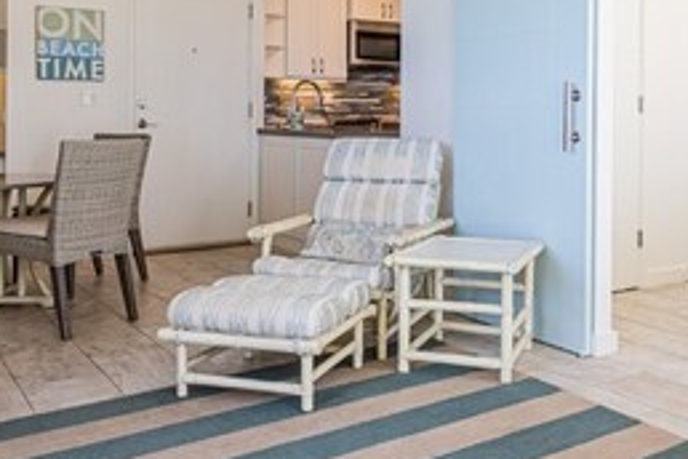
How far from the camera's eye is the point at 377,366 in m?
3.35

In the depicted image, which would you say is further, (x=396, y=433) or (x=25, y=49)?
(x=25, y=49)

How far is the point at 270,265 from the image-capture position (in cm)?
350

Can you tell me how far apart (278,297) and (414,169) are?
1187 millimetres

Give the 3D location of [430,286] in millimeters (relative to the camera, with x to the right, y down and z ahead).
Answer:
(411, 254, 3764)

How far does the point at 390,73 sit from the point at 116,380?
446 centimetres

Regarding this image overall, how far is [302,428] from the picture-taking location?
2720mm

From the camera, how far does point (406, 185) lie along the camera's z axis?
12.6 feet

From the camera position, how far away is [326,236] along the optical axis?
3.82 metres

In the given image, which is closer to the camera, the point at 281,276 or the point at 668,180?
the point at 281,276

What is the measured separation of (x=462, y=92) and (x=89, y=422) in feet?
7.35

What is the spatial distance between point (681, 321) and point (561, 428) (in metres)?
1.61

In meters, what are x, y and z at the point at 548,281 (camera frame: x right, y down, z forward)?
(0.91, 0.22, 3.55)

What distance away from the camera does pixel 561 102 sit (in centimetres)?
335

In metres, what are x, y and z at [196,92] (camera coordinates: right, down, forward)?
(-1.08, -1.03, 5.97)

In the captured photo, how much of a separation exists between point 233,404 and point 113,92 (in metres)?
3.35

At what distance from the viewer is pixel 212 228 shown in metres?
6.17

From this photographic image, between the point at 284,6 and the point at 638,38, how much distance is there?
119 inches

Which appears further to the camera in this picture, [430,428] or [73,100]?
[73,100]

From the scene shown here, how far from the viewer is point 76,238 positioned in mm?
3816

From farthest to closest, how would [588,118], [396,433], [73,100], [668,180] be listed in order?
[73,100] → [668,180] → [588,118] → [396,433]

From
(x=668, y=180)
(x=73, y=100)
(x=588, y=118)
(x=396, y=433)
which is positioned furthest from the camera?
(x=73, y=100)

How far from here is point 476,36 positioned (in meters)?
3.80
